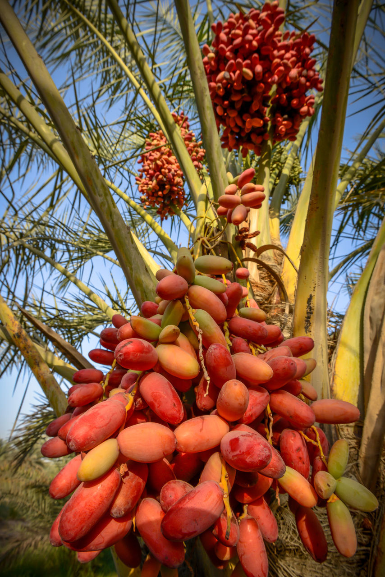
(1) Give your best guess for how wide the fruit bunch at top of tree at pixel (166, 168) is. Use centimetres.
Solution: 21 centimetres wide.
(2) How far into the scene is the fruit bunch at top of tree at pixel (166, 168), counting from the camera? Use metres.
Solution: It's about 1.31 metres away.
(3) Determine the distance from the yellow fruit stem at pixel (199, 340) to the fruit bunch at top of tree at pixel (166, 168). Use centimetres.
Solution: About 107 centimetres, straight-line.
